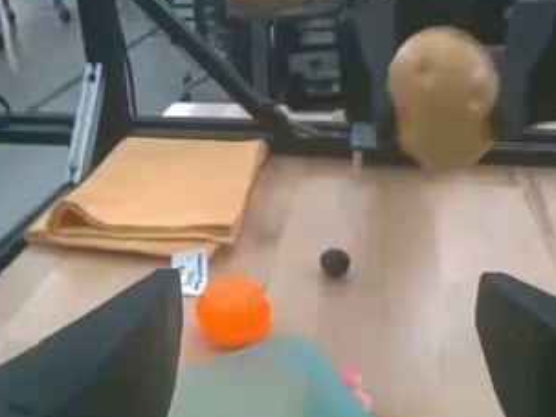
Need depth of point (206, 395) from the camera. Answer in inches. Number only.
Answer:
12.6
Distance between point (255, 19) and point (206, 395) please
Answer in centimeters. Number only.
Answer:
170.8
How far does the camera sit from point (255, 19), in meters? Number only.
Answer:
1.877
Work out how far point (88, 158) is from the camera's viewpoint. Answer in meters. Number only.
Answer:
0.678
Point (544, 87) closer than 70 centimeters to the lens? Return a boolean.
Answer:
True
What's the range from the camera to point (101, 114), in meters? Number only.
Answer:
0.714
